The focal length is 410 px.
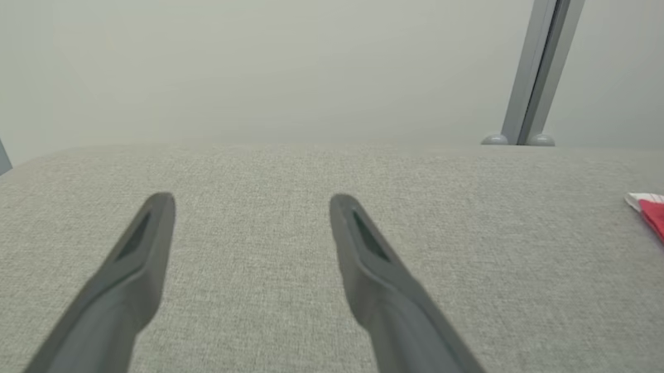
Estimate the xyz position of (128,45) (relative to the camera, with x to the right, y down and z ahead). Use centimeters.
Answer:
(-34.0, -23.9, 63.5)

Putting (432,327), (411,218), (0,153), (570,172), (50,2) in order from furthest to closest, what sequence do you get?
(0,153), (50,2), (570,172), (411,218), (432,327)

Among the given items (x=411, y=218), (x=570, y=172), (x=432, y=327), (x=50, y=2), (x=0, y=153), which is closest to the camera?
(x=432, y=327)

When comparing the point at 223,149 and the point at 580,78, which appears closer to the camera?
the point at 223,149

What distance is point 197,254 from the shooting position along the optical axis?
25.0 cm

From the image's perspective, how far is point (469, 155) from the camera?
14.78 inches

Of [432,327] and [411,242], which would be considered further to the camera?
[411,242]

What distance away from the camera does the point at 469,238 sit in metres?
0.268

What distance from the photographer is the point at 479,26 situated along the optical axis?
0.611 meters

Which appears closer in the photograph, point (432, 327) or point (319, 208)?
point (432, 327)

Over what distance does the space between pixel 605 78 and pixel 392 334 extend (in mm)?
723

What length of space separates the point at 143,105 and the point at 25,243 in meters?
0.490

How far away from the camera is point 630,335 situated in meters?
0.210

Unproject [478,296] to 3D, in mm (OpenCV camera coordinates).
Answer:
(75, 57, 227)

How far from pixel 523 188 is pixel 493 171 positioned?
0.030m

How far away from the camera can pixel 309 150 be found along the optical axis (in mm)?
381

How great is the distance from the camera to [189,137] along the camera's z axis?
2.373 feet

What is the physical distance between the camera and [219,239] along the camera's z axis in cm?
26.3

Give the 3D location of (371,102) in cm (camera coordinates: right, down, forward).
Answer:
(6.3, -13.8, 67.7)

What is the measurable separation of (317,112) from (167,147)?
33.6 cm

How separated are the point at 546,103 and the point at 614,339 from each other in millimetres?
545

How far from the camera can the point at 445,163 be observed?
359mm

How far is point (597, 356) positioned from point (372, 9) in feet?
1.722
